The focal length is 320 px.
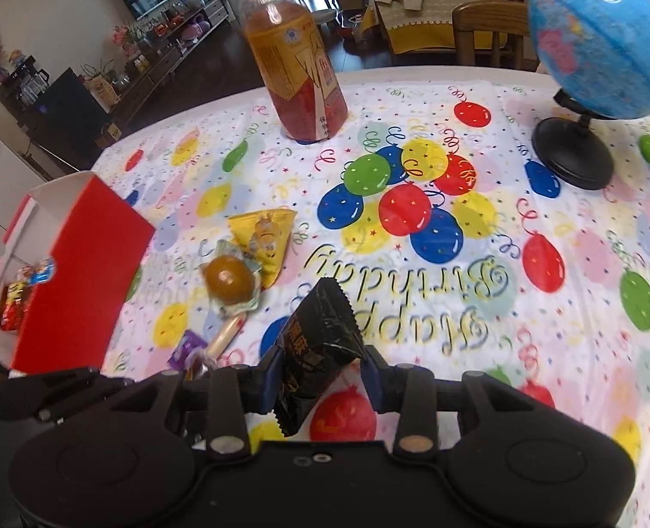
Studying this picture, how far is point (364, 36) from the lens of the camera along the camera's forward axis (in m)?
1.758

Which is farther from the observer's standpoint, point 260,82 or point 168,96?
point 168,96

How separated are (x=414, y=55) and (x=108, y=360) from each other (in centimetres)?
203.4

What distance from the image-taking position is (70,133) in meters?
1.548

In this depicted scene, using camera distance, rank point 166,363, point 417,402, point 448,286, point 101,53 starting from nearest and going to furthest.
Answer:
point 417,402, point 448,286, point 166,363, point 101,53

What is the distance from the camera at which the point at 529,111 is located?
27.9 centimetres

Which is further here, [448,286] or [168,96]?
[168,96]

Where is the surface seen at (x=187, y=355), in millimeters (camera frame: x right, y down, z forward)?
(-115, 76, 242)

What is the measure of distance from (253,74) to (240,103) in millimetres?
2046

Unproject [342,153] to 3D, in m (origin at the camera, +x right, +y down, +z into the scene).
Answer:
(0.018, -0.112, 0.310)

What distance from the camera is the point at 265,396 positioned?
0.311 feet

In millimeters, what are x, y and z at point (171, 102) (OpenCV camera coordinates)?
(-1315, -1406, 2272)

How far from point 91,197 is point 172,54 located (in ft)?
10.531

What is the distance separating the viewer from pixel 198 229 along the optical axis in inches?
12.41

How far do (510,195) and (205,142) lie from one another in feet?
1.229

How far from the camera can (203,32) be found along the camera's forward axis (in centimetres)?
277.2

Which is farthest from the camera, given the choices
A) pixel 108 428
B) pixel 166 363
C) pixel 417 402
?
pixel 166 363

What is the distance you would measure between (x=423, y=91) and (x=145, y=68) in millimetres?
3002

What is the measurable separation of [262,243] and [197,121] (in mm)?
316

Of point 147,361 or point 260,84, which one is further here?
point 260,84

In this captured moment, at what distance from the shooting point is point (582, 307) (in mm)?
179

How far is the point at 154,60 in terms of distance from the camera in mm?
2232

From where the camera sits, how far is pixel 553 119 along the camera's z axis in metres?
0.252
